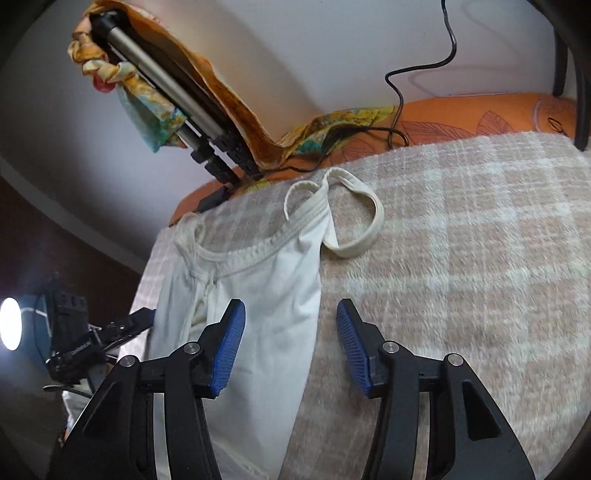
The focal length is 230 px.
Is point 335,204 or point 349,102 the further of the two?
point 349,102

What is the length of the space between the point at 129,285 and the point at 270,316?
1.416 m

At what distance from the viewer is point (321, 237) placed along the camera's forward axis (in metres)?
0.139

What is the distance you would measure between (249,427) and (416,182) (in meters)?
0.187

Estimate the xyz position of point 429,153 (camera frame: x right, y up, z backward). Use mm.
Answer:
(97, 65, -131)

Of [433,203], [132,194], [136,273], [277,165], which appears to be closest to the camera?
[433,203]

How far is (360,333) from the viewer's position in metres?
0.087

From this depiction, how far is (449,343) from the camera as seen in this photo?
79 mm

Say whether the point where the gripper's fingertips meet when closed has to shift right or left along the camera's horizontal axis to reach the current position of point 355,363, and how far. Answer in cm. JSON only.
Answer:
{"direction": "right", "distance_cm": 2.4}

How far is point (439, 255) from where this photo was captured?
10.1cm

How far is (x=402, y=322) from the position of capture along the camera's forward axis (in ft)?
0.325

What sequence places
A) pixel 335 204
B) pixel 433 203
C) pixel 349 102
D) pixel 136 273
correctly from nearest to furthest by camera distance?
1. pixel 433 203
2. pixel 335 204
3. pixel 349 102
4. pixel 136 273

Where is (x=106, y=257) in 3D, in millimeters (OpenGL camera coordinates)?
(-1121, -67, -1054)

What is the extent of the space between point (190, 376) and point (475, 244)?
0.138 m

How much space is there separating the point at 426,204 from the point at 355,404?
0.385ft

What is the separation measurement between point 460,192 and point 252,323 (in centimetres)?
15.7

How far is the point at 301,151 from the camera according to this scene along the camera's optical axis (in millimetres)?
216

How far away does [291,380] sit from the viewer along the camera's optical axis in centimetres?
11.1

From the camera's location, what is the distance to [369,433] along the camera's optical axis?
0.078 metres

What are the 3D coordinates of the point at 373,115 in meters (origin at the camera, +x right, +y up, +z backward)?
(0.077, 0.123, -0.181)

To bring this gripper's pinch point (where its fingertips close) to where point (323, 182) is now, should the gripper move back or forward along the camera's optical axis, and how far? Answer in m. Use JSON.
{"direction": "forward", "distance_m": 0.024}

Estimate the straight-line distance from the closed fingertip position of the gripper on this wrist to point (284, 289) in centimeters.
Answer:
1.4

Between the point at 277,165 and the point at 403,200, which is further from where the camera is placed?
the point at 277,165

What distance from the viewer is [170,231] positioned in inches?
15.72

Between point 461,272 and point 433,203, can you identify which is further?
point 433,203

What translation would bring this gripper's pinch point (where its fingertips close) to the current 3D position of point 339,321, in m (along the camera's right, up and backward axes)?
(0.024, -0.003, 0.016)

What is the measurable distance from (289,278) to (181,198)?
0.463 meters
